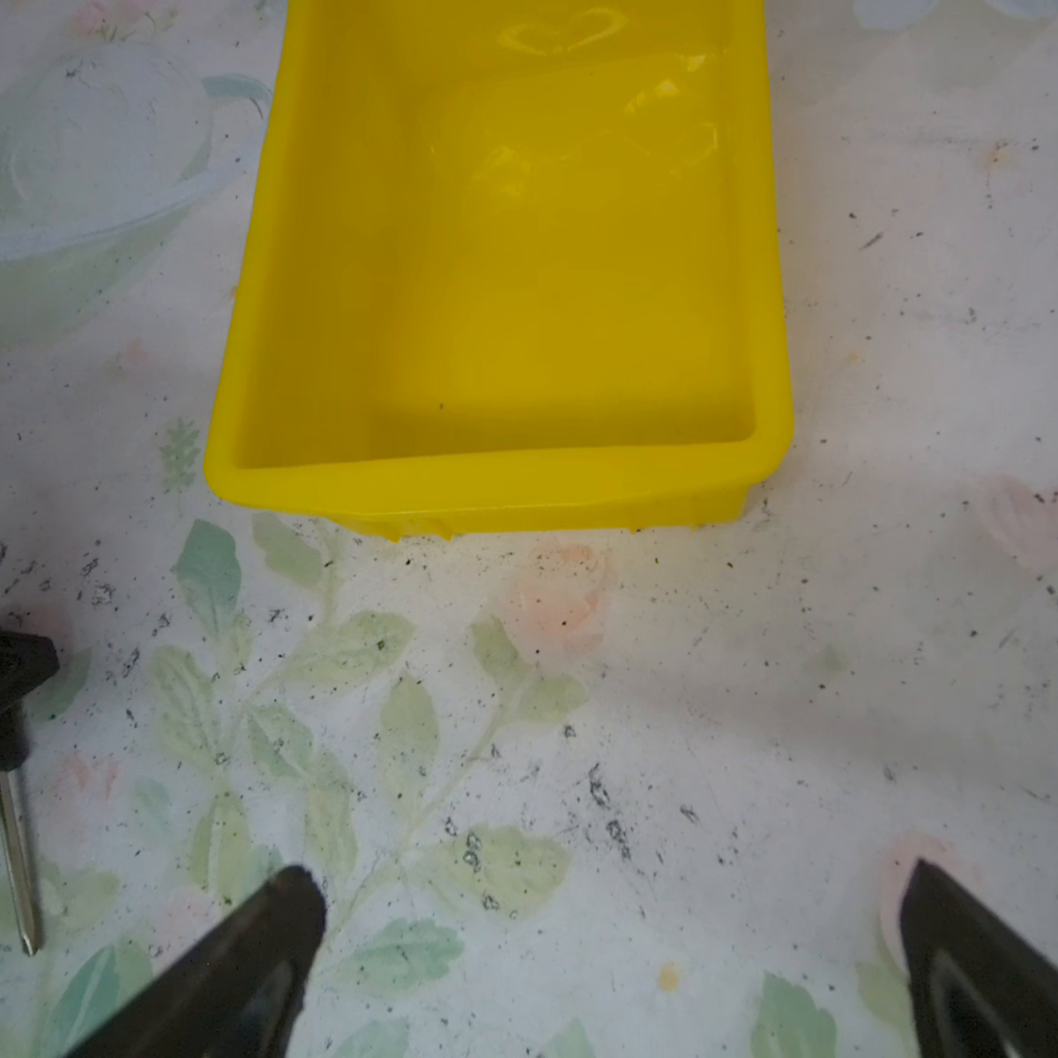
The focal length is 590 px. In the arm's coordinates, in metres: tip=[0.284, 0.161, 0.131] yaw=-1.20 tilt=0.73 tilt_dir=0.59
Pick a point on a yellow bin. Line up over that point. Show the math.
Yellow bin: at (509, 354)
Where the gripper would land: (668, 790)
Gap right in the picture ≈ -0.064 m
Gap up in the picture ≈ 0.167 m
Picture right, in the arm's axes = (cos(yaw), sin(yaw)) = (cos(-1.20), sin(-1.20)) = (0.362, -0.932)
Picture up, in the arm's axes = (-sin(yaw), cos(yaw)) = (0.932, 0.362)
Move = gap right × picture right + gap up × picture up = -0.064 × (0.362, -0.932) + 0.167 × (0.932, 0.362) = (0.132, 0.120) m
Target = tip + move = (0.284, 0.161) + (0.132, 0.120) = (0.416, 0.281) m
Distance to move = √(0.132² + 0.120²) = 0.178 m
Already lined up (within 0.02 m)? 0.178 ≥ 0.02, so no
